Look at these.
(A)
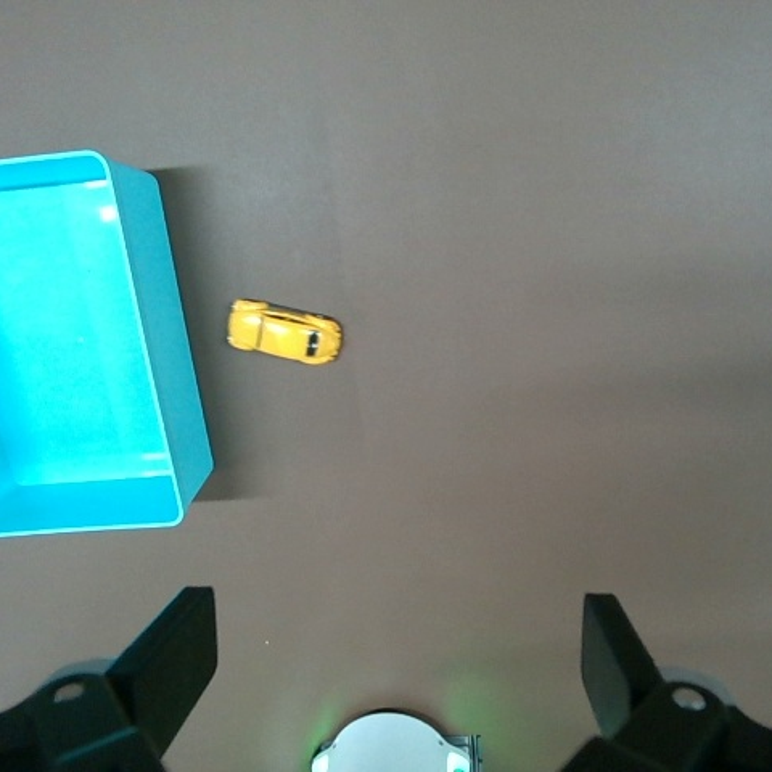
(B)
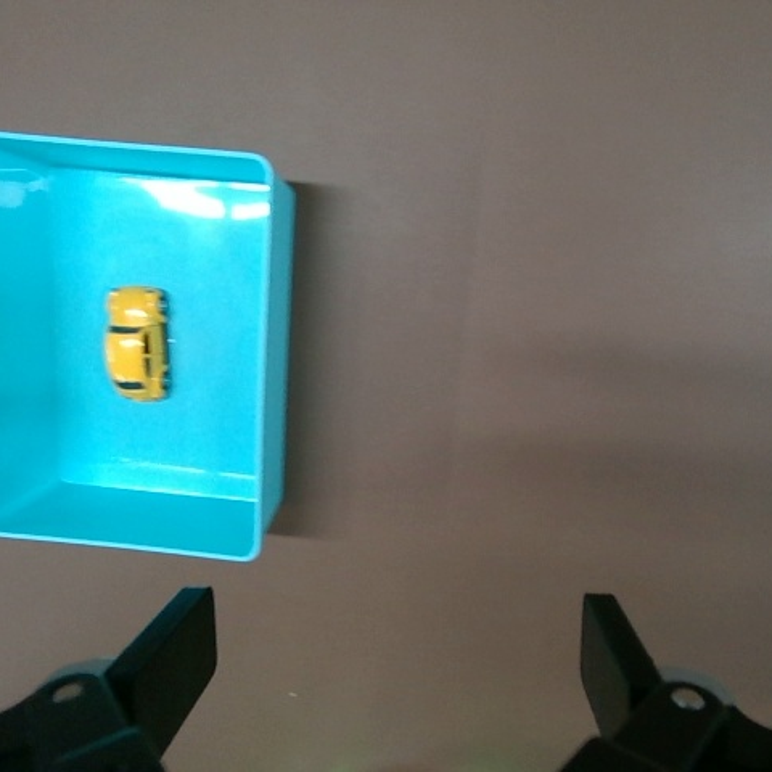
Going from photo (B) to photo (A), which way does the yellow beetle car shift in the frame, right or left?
Right
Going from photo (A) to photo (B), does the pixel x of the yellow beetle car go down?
Yes
